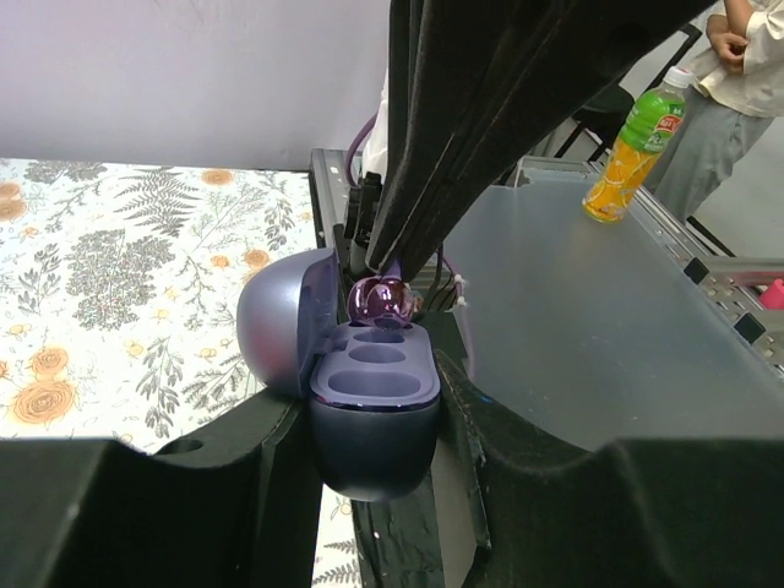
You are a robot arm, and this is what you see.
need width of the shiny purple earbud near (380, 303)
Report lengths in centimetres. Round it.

2 centimetres

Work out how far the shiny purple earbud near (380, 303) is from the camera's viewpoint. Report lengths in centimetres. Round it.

The depth is 13 centimetres.

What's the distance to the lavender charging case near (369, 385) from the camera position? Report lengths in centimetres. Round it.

10 centimetres or so.

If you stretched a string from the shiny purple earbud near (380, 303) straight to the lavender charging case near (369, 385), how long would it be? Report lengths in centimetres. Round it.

The distance is about 3 centimetres.

